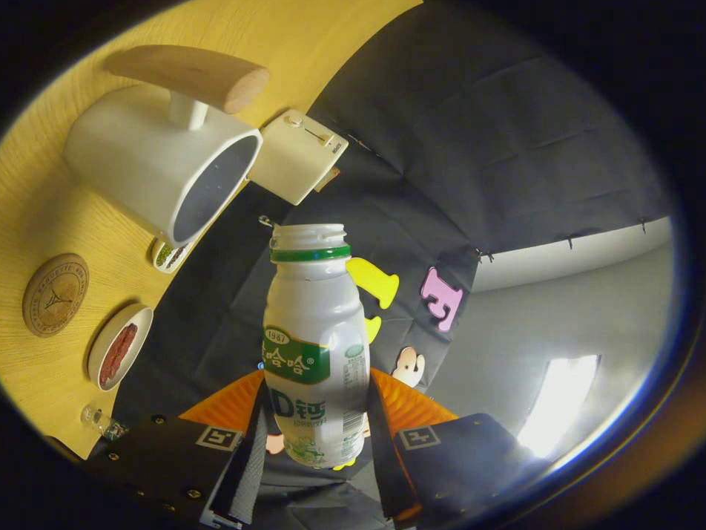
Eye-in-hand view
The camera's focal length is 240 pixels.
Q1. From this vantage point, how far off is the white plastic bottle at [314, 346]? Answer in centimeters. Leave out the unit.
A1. 9.1

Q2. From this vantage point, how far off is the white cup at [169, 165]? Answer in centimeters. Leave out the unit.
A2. 6.9

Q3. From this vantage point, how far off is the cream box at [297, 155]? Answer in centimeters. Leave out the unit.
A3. 50.8

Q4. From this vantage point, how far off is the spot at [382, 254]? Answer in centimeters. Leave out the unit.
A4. 112.3

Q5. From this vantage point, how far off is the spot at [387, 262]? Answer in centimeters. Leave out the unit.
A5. 113.3

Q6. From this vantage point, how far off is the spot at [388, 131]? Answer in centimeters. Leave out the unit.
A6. 103.6

